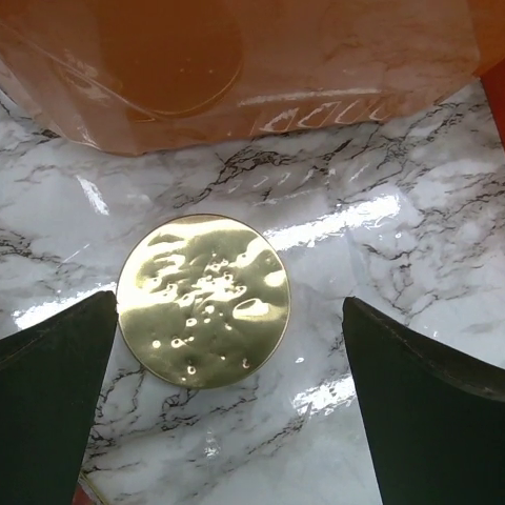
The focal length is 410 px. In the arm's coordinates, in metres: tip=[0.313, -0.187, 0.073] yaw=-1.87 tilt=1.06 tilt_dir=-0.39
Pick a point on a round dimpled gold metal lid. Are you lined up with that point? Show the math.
Round dimpled gold metal lid: pixel (204, 291)
Going straight down, the gripper lands at: (214, 314)
Error right in the picture ≈ -0.005 m
Error up in the picture ≈ 0.011 m
Picture right, in the arm's axes = (cos(yaw), sin(yaw)) = (cos(-1.87), sin(-1.87)) = (-0.295, -0.956)
Picture up, in the arm's axes = (-sin(yaw), cos(yaw)) = (0.956, -0.295)
Move = error right × picture right + error up × picture up = -0.005 × (-0.295, -0.956) + 0.011 × (0.956, -0.295) = (0.012, 0.002) m
New position = tip + move = (0.313, -0.187) + (0.012, 0.002) = (0.325, -0.185) m
Length of the move = √(0.012² + 0.002²) = 0.012 m
Lined up (within 0.02 m)? 0.012 < 0.02, so yes
